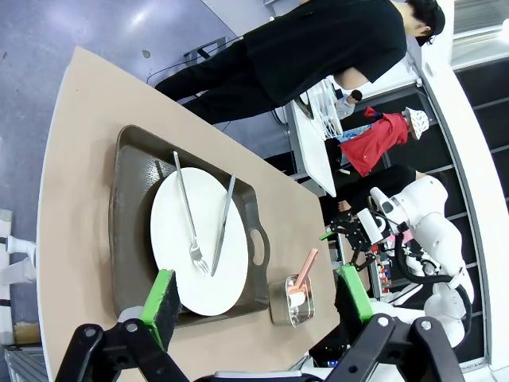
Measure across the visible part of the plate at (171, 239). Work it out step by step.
Physical size ≈ 24.3 cm
Edge pixels: (179, 173), (219, 313)
Size in the image = sqrt((219 - 179)^2 + (313 - 173)^2) = 146 px
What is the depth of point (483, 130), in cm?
330.0
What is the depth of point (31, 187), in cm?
95.8
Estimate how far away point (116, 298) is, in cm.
30.9
